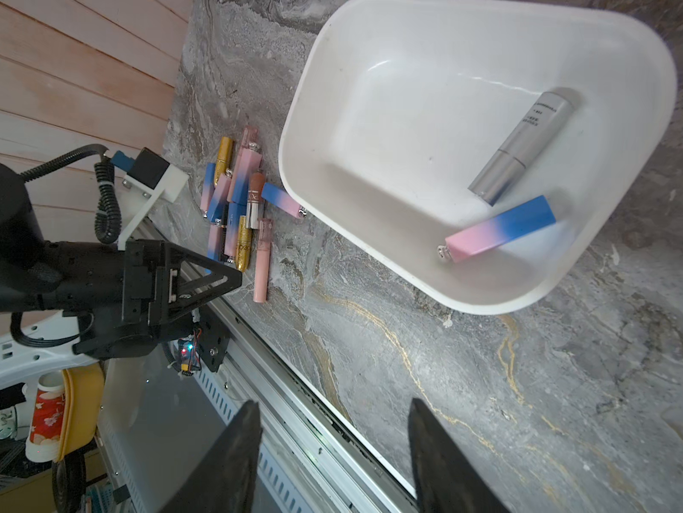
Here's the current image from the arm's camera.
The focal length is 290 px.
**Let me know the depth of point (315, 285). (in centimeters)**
I'd say 33.9 cm.

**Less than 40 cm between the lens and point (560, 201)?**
Yes

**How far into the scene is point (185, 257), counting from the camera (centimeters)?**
About 25.4 cm from the camera.

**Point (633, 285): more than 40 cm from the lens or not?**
No

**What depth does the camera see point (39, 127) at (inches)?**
It's about 19.0 in away.

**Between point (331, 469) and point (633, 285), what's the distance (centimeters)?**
roughly 31.4 cm

